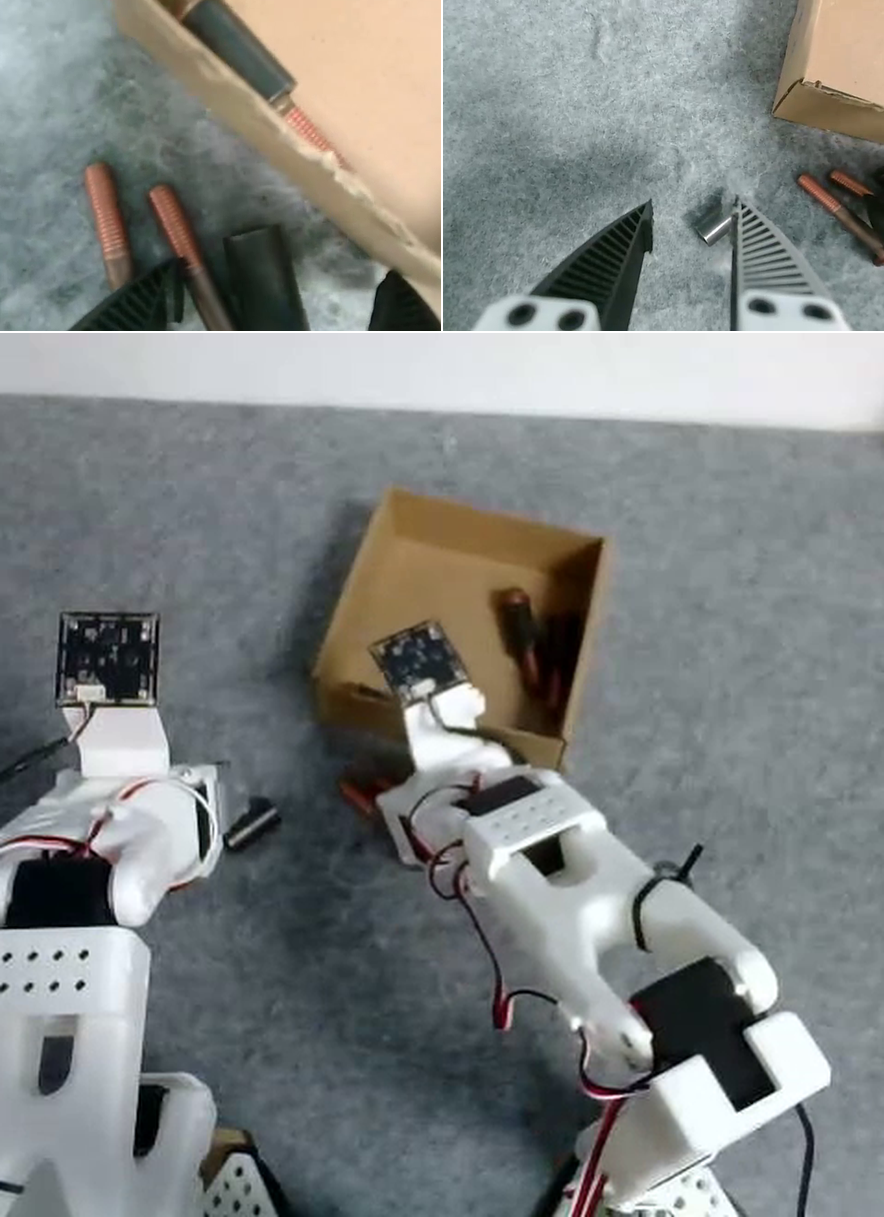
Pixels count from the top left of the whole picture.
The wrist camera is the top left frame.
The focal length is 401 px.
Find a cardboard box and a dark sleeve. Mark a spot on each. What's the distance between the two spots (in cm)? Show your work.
Cardboard box: pixel (389, 61), depth ≈ 13.6 cm
Dark sleeve: pixel (265, 289), depth ≈ 11.8 cm
Difference in the image plane ≈ 8.5 cm
Depth difference = 13.6 - 11.8 = 1.8 cm
Distance = √(difference in the image plane² + depth difference²) = √(8.5² + 1.8²) = 8.7 cm
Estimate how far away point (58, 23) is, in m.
0.137
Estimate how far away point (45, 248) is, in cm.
13.0
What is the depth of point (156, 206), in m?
0.125
